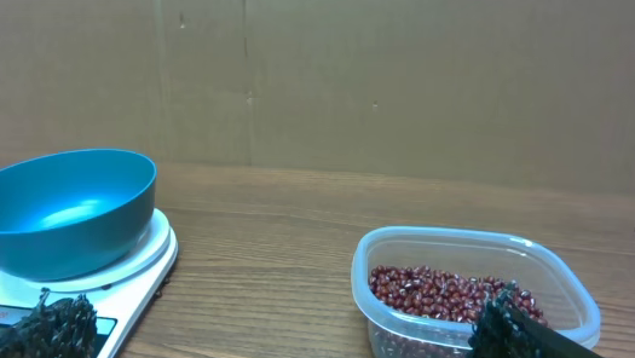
Checking: how far is the blue bowl at <56, 207> from the brown cardboard wall at <388, 58>? Answer in a sentence. -> My estimate is 455 millimetres.
I'm wondering how far point <593, 271> is from the white scale at <139, 267>. Tell me briefly. -> ~453 millimetres
Is the blue bowl at <56, 207> or is the brown cardboard wall at <388, 58> the farther one from the camera? Tell me briefly. -> The brown cardboard wall, I'd say.
Find the distance between point <11, 122> and the camera. Answer in a sentence. -> The depth is 671 millimetres.
